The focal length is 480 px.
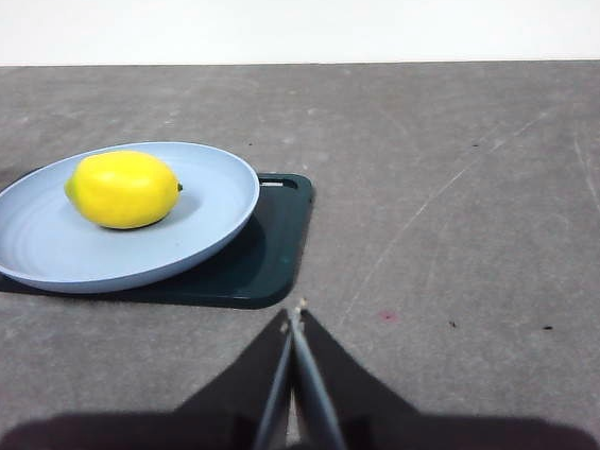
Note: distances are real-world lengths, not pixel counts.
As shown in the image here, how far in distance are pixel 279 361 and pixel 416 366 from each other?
0.179 m

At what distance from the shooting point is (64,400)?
0.248 m

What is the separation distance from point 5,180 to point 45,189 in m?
0.100

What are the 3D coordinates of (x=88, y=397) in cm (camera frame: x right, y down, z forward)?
(-11.1, 9.0, 25.0)

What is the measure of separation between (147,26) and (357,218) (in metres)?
0.527

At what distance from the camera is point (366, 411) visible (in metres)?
0.079

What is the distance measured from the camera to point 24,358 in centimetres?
27.2

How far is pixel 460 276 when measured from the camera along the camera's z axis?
1.035 ft

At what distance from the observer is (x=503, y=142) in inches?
18.65

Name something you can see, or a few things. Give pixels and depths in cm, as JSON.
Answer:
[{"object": "plate", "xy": [211, 204], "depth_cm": 37.7}, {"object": "lemon", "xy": [123, 190], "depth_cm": 32.8}, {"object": "black tray", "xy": [263, 252], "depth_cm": 33.7}]

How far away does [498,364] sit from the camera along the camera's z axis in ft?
0.843

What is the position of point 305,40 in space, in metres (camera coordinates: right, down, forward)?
(0.008, -0.271, 0.709)

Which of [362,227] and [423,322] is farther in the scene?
[362,227]

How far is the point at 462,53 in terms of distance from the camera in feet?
2.284

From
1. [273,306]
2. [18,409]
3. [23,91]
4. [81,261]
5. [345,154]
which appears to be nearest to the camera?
[18,409]

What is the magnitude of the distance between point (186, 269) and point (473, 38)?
1.884 ft

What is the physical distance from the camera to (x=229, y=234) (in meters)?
0.312

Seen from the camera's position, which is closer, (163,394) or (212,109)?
(163,394)
